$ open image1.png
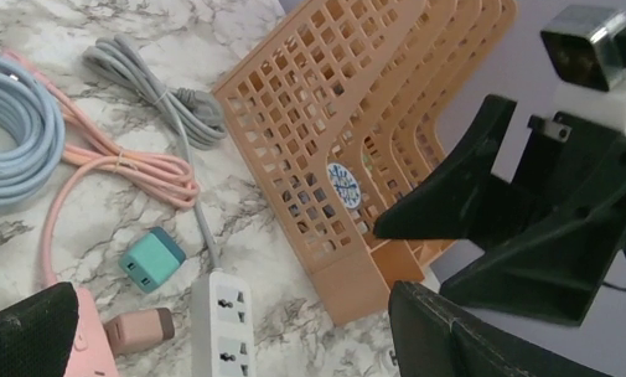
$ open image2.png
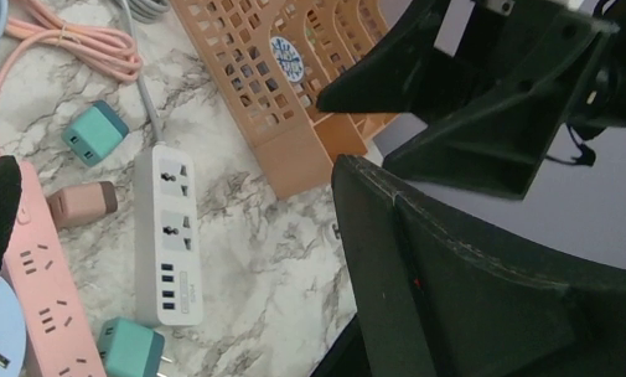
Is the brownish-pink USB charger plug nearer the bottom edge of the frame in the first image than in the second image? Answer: Yes.
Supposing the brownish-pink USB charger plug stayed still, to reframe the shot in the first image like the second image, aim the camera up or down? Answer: Down.
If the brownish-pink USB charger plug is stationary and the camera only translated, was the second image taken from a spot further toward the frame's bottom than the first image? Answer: Yes.
